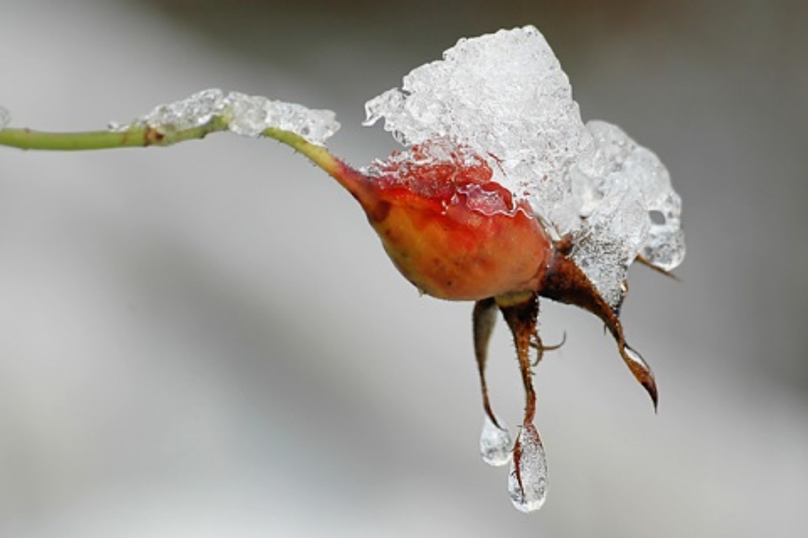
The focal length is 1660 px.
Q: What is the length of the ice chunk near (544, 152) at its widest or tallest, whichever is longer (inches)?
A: Roughly 1.2 inches.
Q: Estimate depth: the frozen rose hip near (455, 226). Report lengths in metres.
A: Maybe 0.146 metres.
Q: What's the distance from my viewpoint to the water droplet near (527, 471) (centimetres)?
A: Somewhere near 15.8 centimetres.
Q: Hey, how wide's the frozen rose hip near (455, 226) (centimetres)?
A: I'd put it at 1.2 centimetres.
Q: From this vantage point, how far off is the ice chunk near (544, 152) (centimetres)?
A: Maybe 15.1 centimetres.
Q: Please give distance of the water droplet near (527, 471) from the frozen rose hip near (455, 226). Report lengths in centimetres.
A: 2.7 centimetres
